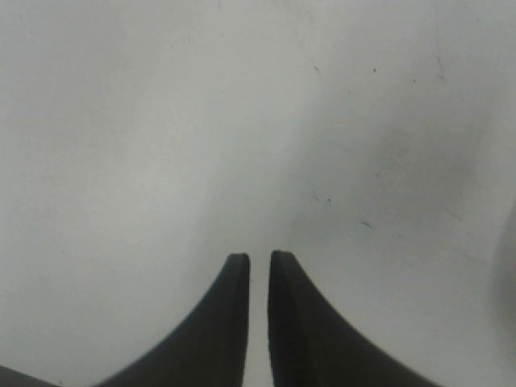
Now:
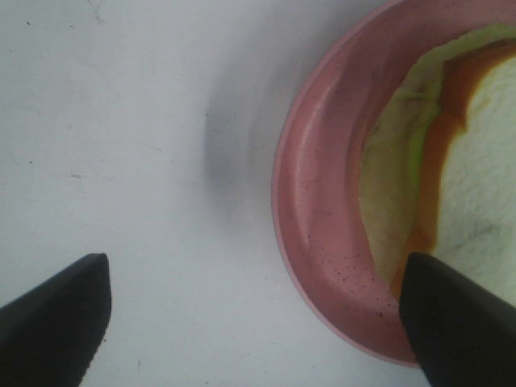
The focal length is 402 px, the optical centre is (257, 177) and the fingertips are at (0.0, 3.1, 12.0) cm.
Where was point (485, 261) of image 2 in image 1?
out of view
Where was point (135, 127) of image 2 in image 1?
[441, 190]
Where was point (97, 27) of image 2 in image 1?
[439, 86]
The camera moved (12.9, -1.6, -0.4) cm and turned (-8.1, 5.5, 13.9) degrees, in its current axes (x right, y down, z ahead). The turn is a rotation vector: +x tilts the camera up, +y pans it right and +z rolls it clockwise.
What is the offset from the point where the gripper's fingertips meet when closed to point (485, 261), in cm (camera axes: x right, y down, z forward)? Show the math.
In image 1: out of view, so can't triangulate
Estimated depth ≈ 19.0 cm
Right of the camera = (x - centre x) × depth / focal length = (485 - 257) × 19.0 / 402 = 10.8 cm
Down from the camera = (y - centre y) × depth / focal length = (261 - 177) × 19.0 / 402 = 4.0 cm
From the fingertips = (right, down, depth) - fingertips = (10.8, 4.0, 19.0) - (0.0, 3.1, 12.0) = (10.8, 0.9, 7.0) cm
Between the fingers? no
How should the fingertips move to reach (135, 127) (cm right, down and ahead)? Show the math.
In image 1: (441, 190)
Lens distortion: small
Without the rotation = (441, 190) rotated by (8.1, -5.5, -13.9) degrees = (390, 95)
Shift in x = 390 - 135 = 255 px
Pixels from centre = 390 - 257 = 133 px
Depth = (focal length × move right - pixels from centre × move ahead) / shift = (402 × 12.9 - 133 × (-0.4)) / 255 = (5185.8 - (-53.2)) / 255 = 5239 / 255 = 20.5 cm
Right of the camera = (x - centre x) × depth / focal length = (135 - 257) × 20.5 / 402 = -6.2 cm
Down from the camera = (y - centre y) × depth / focal length = (127 - 177) × 20.5 / 402 = -2.5 cm
From the fingertips = (right, down, depth) - fingertips = (-6.2, -2.5, 20.5) - (0.0, 3.1, 12.0) = (-6.2, -5.6, 8.5) cm
Between the fingers? no
